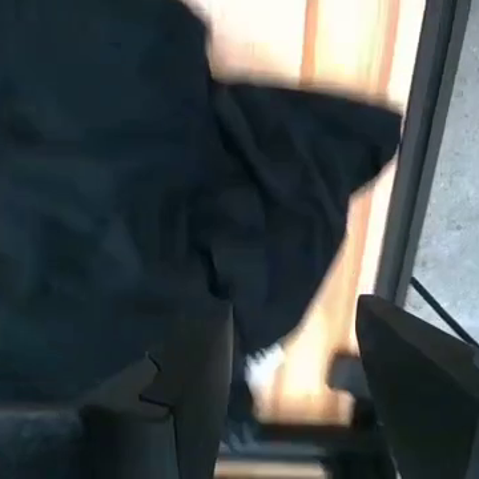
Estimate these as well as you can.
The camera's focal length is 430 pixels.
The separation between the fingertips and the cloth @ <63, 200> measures 16.7 cm.
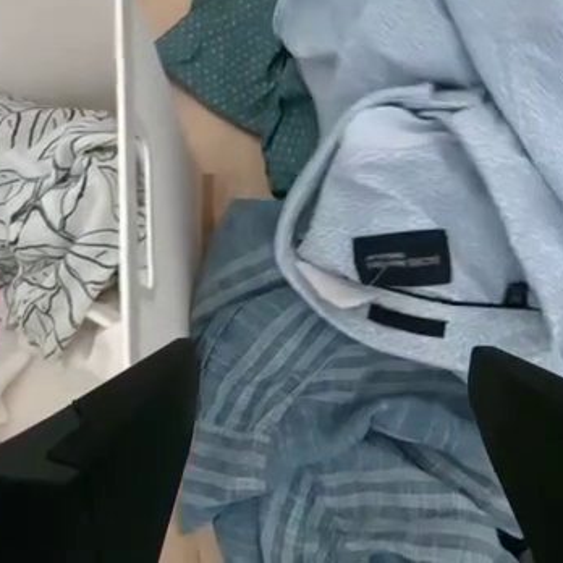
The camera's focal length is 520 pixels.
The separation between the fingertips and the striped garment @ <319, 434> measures 25.1 cm.
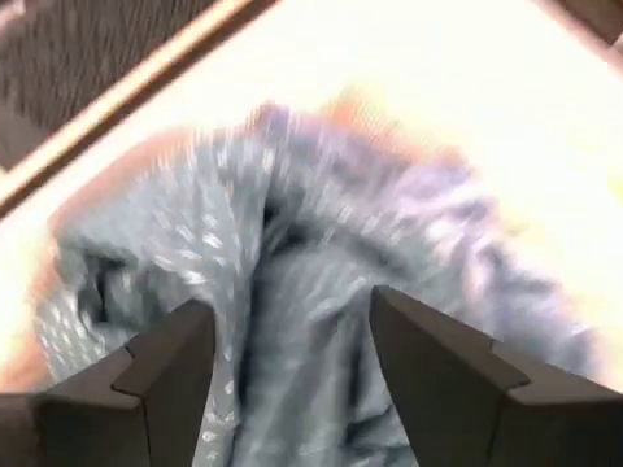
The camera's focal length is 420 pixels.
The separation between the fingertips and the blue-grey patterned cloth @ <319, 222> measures 19.8 cm.
